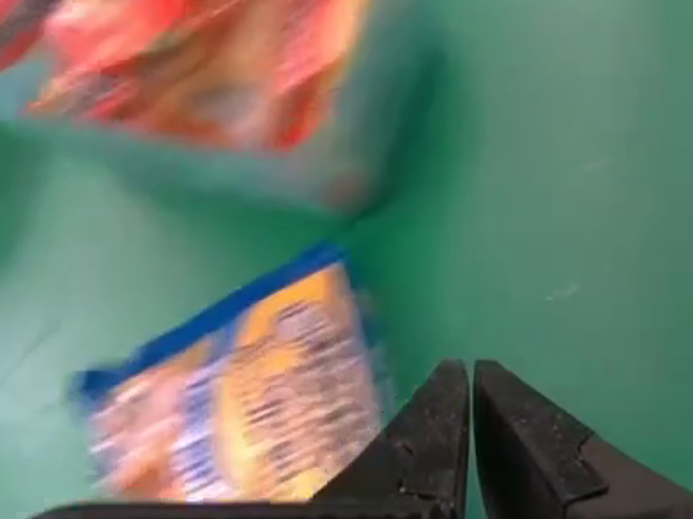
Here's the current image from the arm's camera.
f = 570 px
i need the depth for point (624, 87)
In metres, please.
0.227m
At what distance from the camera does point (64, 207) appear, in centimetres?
32.9cm
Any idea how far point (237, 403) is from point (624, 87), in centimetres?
19.9cm
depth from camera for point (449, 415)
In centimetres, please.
7.7cm
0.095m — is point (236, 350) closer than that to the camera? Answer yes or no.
no
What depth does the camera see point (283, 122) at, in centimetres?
21.3cm
